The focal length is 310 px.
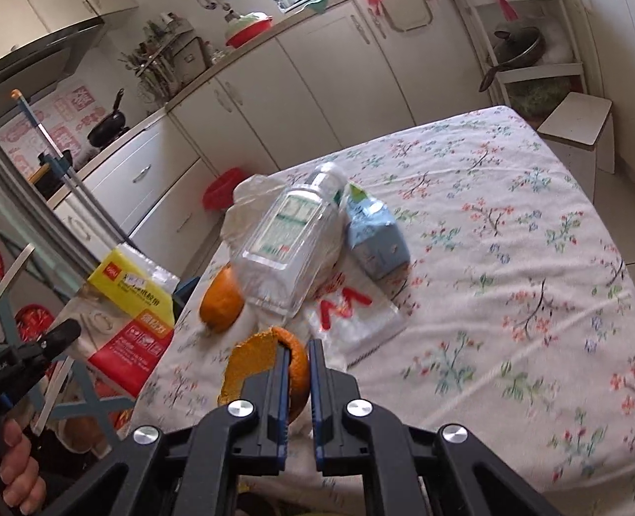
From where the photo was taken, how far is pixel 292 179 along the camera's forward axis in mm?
531

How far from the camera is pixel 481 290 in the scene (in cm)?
20.4

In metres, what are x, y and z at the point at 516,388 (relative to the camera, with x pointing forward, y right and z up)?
(0.140, 0.120, -0.075)

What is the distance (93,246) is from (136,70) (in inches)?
56.40

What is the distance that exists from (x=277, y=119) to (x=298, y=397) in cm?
143.2

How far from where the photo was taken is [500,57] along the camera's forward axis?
706 millimetres

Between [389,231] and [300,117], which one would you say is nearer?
[389,231]

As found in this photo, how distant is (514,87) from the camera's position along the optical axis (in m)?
0.746

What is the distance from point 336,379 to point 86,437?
25.13 inches

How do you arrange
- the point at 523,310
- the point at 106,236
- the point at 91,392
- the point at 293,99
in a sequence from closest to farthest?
the point at 523,310
the point at 91,392
the point at 106,236
the point at 293,99

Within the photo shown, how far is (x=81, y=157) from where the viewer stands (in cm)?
133.9

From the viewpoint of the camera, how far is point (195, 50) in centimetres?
146.6

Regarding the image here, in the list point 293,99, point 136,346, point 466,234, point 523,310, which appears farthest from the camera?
point 293,99

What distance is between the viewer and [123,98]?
1582 millimetres

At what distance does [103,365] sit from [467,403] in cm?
27.2

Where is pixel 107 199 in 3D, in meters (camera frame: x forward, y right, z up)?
(1.055, -0.889, 0.267)

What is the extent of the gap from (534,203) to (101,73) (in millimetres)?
2409

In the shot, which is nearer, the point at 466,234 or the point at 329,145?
the point at 466,234

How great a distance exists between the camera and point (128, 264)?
233 millimetres

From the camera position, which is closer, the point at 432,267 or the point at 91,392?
the point at 432,267

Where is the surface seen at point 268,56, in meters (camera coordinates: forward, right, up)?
(1.104, -0.196, 0.882)

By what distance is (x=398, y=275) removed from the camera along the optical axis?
26.0cm

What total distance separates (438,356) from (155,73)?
220.9 cm
